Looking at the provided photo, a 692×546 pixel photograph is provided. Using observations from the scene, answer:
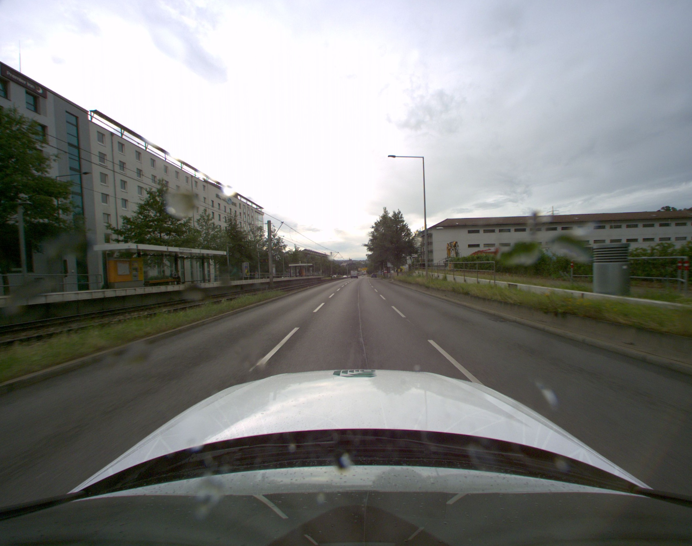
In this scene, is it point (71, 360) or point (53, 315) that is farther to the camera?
point (53, 315)

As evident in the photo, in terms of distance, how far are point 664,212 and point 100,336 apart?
103241 millimetres

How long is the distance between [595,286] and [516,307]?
2377 millimetres

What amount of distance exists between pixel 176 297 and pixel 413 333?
19.6m

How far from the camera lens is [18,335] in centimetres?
836

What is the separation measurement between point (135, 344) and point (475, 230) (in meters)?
65.1

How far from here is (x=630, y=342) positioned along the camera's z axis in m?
5.03

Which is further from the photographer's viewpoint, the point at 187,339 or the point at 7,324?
the point at 7,324

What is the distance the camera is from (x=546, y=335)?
21.0 feet

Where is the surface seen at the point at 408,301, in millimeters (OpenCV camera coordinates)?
(3092, 1618, 13909)

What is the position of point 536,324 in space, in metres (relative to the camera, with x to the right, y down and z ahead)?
(5.06, 1.43, 7.06)

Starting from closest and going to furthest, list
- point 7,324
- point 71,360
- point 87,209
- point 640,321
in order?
point 71,360
point 640,321
point 7,324
point 87,209

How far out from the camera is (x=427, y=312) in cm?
1008

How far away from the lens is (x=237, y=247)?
51862 mm

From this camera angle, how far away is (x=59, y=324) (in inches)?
376

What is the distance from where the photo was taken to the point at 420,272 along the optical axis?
30270 mm

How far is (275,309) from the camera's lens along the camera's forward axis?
11528 millimetres

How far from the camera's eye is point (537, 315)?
301 inches

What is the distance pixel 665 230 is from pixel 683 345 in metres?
88.5

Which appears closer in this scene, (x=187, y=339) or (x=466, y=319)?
(x=187, y=339)

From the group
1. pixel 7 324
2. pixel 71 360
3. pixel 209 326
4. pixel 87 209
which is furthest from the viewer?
pixel 87 209

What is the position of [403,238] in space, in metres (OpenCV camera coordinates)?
(8.53, -5.23, 41.73)

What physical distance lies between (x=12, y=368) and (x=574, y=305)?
36.3ft
